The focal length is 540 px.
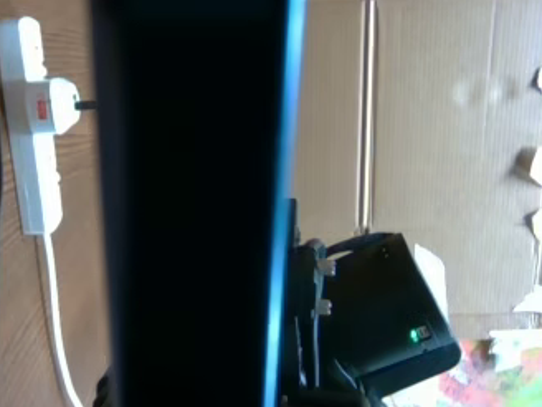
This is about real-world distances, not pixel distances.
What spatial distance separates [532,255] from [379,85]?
0.41 metres

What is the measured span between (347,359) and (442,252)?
0.78 m

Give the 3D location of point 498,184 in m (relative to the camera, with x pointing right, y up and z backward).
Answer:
(0.378, 0.033, -0.964)

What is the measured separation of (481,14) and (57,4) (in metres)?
0.64

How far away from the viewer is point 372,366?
26.0cm

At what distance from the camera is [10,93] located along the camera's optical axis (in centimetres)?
45.0

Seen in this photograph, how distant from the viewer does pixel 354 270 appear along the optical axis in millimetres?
268

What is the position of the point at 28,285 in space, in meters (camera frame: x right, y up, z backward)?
(-0.241, -0.082, -0.509)

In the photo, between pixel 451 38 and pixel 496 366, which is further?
pixel 496 366

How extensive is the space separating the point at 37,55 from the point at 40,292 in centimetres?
24.2

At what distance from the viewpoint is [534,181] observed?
966 millimetres

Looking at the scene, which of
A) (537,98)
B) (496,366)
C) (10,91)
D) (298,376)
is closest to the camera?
(298,376)

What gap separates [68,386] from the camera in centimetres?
59.7

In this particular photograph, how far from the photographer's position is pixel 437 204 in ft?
3.17

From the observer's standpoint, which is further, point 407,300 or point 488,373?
point 488,373

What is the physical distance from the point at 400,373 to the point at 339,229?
0.71 m

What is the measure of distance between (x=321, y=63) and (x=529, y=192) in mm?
419

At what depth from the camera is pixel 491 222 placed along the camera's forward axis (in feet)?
3.23

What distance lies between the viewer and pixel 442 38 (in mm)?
882

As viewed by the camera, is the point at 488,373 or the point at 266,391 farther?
the point at 488,373

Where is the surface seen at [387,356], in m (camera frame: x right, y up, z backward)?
(0.052, -0.070, -0.258)

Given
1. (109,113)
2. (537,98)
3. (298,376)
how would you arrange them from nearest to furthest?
1. (109,113)
2. (298,376)
3. (537,98)

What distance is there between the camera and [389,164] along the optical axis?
940mm
